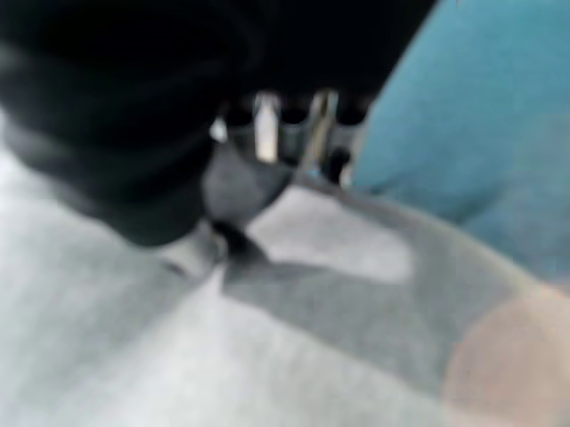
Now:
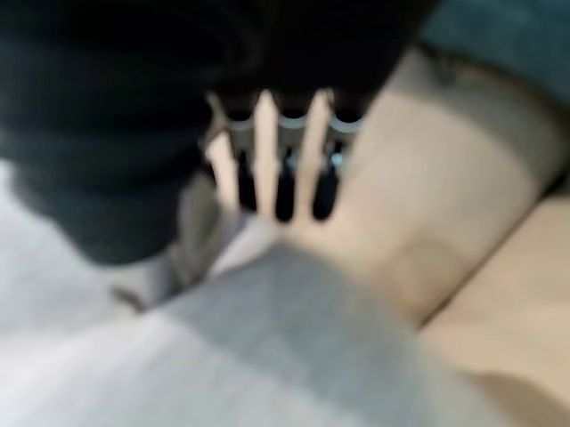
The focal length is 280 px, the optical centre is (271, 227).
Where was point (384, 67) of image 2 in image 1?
on the gripper
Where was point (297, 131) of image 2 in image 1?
on the gripper
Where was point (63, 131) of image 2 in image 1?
on the gripper
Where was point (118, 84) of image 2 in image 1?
on the gripper
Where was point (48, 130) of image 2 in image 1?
on the gripper
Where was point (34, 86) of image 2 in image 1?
on the gripper
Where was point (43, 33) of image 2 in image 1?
on the gripper
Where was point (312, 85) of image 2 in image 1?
on the gripper
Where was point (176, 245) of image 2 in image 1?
on the gripper
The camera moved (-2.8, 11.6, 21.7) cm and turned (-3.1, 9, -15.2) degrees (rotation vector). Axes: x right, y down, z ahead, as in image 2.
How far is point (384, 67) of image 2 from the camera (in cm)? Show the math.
In image 1: it moves with the camera, so can't triangulate
Depth by eye ≈ 7.1 cm
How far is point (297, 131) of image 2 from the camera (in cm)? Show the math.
In image 1: it moves with the camera, so can't triangulate
Depth by eye ≈ 11.6 cm
